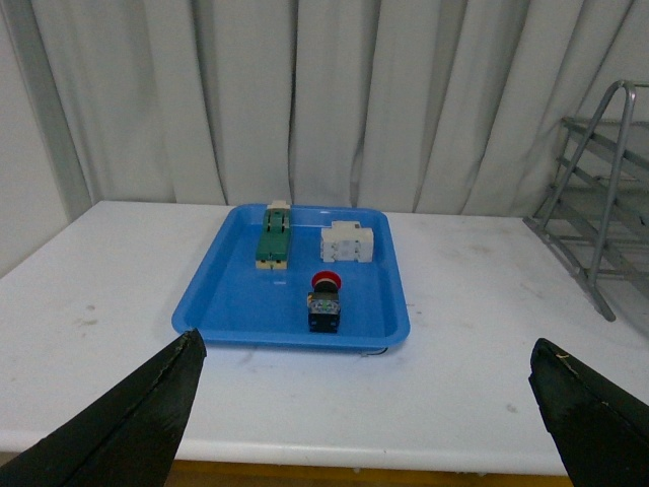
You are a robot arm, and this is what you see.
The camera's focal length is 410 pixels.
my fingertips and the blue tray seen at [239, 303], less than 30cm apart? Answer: no
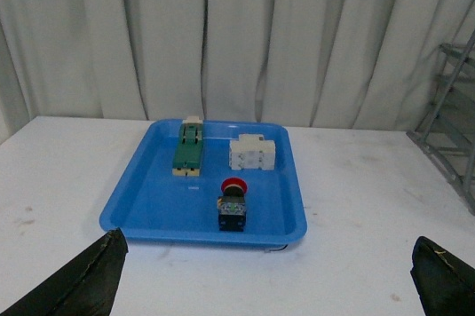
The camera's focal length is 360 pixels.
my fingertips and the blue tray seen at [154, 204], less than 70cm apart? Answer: yes
